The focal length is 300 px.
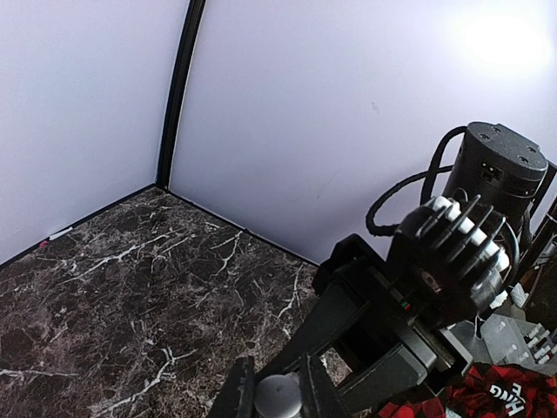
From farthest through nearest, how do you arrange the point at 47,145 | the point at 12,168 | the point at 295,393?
the point at 47,145
the point at 12,168
the point at 295,393

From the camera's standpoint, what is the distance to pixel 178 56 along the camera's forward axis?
2.312 ft

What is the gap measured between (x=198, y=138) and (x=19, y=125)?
49.2 cm

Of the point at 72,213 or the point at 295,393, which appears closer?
the point at 295,393

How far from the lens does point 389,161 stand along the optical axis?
628 mm

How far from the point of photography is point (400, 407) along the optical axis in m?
0.378

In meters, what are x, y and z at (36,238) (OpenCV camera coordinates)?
(-0.513, 0.061, 0.513)

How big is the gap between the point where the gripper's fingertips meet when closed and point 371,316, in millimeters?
62

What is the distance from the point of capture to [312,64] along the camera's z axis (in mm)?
614

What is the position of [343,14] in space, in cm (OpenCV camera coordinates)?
(15.7, -42.6, 54.3)

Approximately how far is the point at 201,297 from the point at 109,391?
0.823 feet

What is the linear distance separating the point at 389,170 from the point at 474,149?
0.527 metres

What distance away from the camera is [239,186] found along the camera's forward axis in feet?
2.657

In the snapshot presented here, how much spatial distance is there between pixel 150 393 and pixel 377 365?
373 millimetres

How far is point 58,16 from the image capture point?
35.4 cm

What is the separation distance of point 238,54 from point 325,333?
2.325 ft

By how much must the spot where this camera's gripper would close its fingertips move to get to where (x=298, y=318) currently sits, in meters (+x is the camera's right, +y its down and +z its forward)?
(0.052, 0.158, 0.468)

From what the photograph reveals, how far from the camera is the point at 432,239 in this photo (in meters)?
0.072

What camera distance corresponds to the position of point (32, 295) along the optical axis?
0.396 meters

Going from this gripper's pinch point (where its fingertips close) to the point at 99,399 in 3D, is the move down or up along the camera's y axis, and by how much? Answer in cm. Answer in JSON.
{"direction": "down", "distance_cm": 20.8}

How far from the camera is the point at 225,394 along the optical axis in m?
0.068

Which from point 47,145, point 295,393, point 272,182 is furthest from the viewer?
point 272,182

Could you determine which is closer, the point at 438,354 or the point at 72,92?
the point at 438,354

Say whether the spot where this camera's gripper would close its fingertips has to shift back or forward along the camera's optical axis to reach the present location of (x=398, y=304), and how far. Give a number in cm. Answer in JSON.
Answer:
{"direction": "forward", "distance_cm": 4.1}

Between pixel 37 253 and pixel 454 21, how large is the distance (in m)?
0.981

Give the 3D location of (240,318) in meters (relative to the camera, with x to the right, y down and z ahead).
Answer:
(-0.056, 0.198, 0.523)

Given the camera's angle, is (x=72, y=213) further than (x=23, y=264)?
Yes
